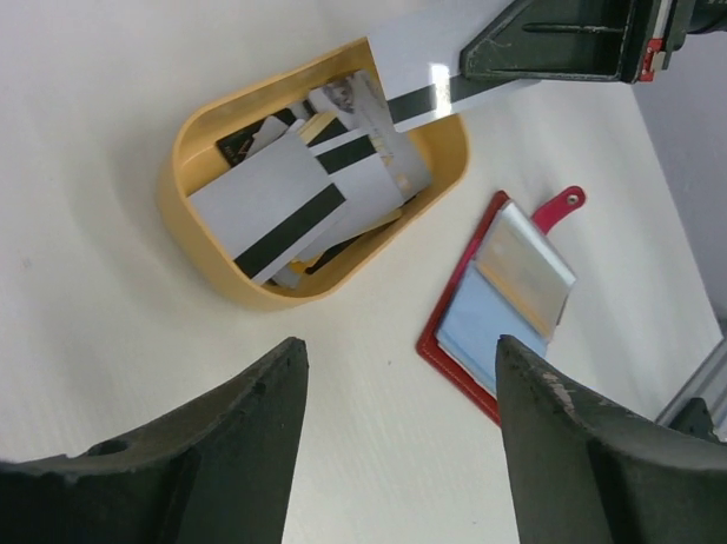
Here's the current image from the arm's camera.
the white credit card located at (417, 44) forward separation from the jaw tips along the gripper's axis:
0.174 meters
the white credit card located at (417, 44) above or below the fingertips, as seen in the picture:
above
